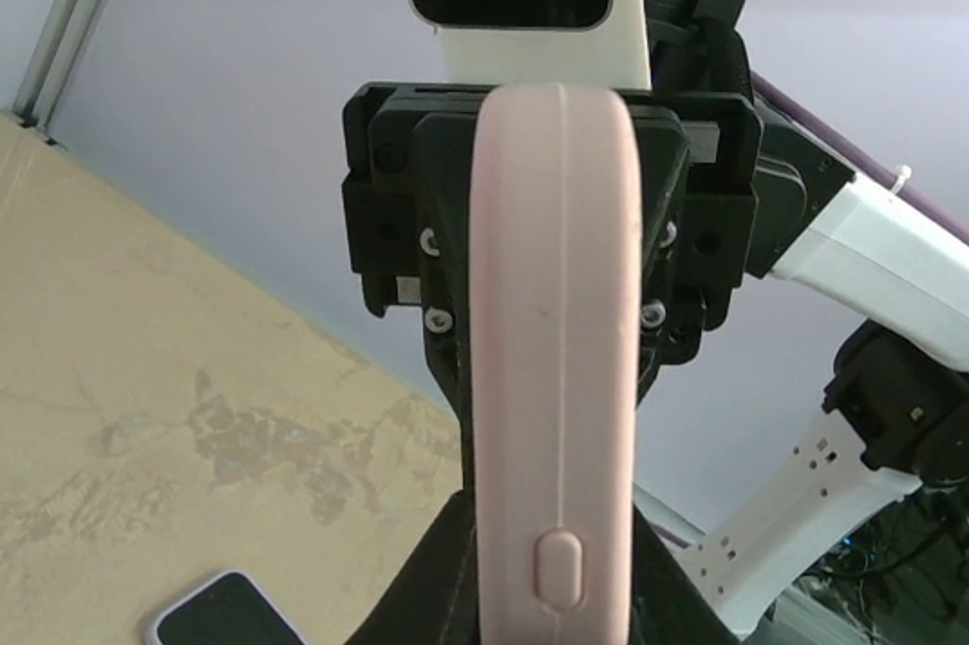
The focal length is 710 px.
If I slice the image with a vertical cut through the gripper, which piece, left or right, would contain the phone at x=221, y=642? left
Scanning this image left to right, as in English, would you reach the phone after or before the centre? before
